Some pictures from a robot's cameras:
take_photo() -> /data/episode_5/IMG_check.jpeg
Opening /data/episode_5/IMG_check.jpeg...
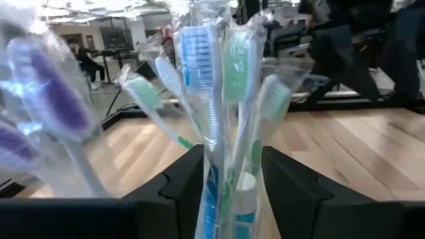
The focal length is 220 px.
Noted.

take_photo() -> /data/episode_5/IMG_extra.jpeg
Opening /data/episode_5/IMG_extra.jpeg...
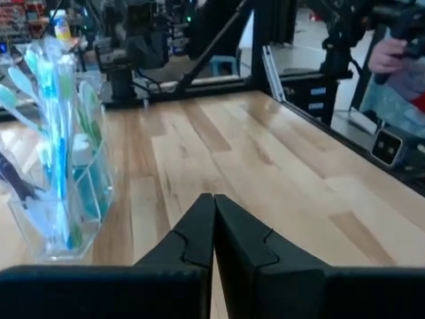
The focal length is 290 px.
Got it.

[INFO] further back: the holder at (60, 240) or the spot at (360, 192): the spot at (360, 192)
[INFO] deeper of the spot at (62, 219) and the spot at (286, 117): the spot at (286, 117)
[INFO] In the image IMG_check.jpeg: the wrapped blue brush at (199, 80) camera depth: 9.6 cm
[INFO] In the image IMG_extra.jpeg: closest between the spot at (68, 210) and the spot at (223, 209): the spot at (223, 209)
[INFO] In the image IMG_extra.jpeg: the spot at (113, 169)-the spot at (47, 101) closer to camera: the spot at (47, 101)
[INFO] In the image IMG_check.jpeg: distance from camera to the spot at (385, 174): 29.3 cm
